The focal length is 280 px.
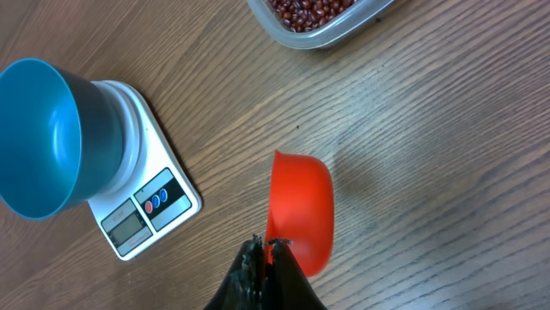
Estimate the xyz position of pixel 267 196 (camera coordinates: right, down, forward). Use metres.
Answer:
(-0.005, 0.047, 0.302)

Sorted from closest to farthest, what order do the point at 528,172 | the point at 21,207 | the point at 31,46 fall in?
the point at 528,172
the point at 21,207
the point at 31,46

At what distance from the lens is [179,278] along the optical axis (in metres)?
0.351

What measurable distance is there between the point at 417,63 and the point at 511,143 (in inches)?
3.89

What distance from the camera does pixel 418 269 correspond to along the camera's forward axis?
0.816 feet

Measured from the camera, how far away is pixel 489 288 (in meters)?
0.229

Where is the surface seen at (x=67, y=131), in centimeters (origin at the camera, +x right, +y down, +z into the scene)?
(-26.7, -2.9, 36.0)

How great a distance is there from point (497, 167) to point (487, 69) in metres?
0.081

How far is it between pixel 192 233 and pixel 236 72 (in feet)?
0.654

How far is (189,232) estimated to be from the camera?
0.343m

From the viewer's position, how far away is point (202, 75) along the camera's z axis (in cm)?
33.1

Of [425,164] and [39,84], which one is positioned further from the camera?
[39,84]

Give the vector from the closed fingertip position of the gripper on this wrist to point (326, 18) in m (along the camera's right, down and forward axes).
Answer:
(0.043, -0.142, 0.126)

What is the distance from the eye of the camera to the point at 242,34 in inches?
12.20

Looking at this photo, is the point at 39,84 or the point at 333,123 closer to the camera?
the point at 333,123

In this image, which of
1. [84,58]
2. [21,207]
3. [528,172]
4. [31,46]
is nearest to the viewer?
[528,172]

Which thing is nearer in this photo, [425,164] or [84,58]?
[425,164]

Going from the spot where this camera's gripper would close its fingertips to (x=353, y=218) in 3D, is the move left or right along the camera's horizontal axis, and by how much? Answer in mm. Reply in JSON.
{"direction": "right", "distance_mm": 78}

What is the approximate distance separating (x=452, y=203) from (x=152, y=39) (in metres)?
0.383

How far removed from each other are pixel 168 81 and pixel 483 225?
36.1cm

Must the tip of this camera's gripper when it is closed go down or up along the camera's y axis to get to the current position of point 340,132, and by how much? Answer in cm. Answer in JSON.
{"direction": "up", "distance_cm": 5.6}

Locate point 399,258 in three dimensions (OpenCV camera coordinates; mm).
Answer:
(116, 96, 254)

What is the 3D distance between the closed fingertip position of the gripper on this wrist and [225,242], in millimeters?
245

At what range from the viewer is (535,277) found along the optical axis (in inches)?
8.57

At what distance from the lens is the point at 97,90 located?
1.000 feet

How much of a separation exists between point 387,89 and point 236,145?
165mm

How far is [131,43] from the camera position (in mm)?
373
